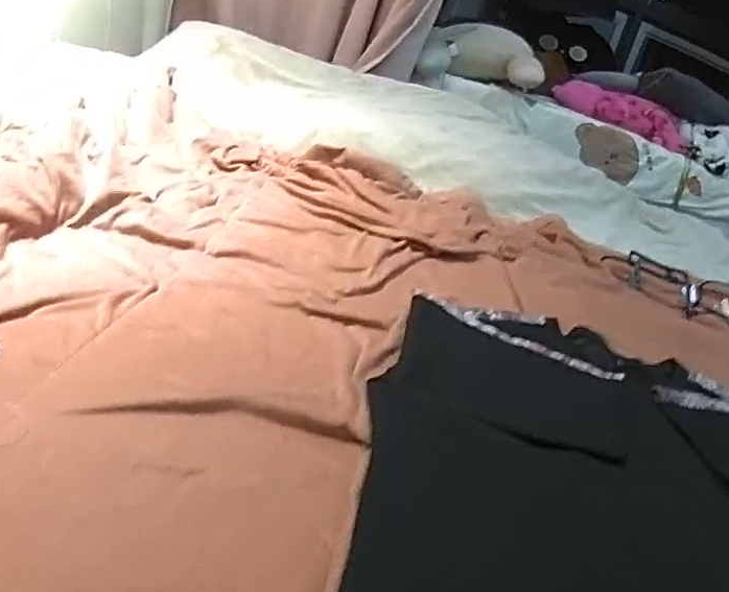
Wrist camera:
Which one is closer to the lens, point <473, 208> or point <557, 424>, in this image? point <557, 424>
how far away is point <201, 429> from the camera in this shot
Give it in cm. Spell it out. forty-four centimetres
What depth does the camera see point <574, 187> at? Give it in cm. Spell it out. one hundred thirty-one centimetres
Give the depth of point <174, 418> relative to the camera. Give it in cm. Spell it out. forty-five centimetres
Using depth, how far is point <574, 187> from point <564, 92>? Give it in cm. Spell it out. seventy centimetres
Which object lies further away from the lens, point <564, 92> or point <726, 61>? point <726, 61>
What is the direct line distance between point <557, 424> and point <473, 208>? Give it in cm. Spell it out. fifty-four centimetres
